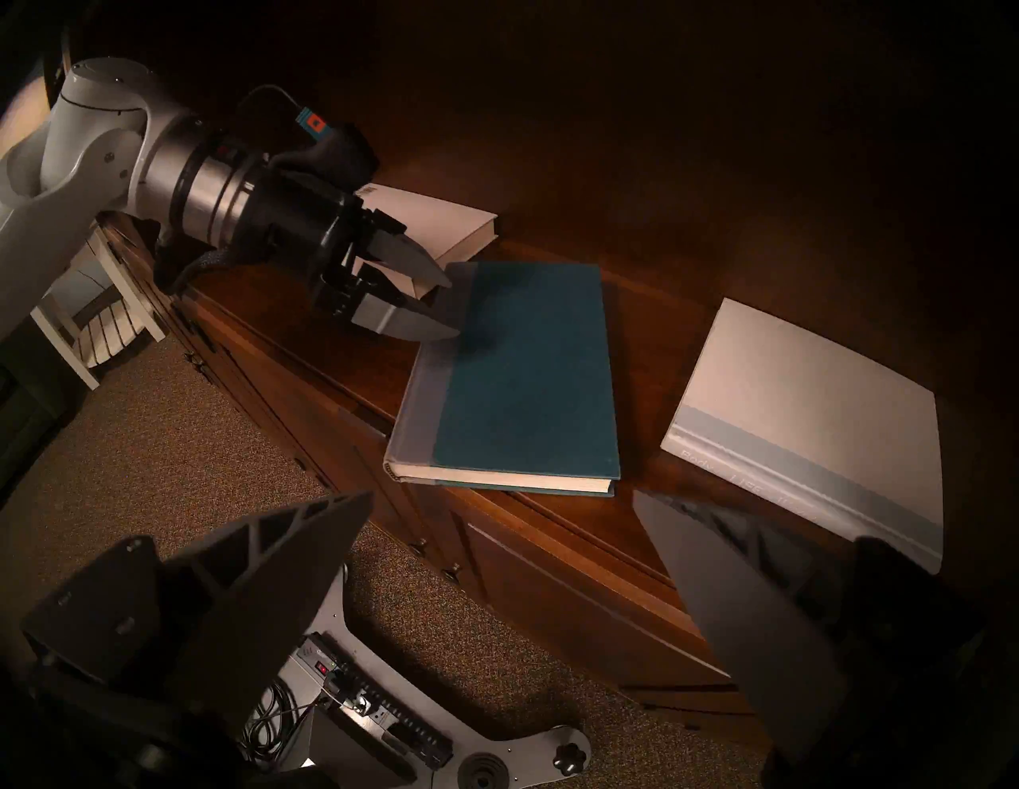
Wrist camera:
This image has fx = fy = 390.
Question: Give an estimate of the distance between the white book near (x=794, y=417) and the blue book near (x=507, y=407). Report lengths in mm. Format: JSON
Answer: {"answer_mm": 228}

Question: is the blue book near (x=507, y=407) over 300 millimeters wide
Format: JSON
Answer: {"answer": false}

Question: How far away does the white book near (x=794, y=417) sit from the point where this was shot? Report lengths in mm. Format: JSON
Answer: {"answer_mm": 283}

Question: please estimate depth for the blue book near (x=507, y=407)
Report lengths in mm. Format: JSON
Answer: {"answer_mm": 286}

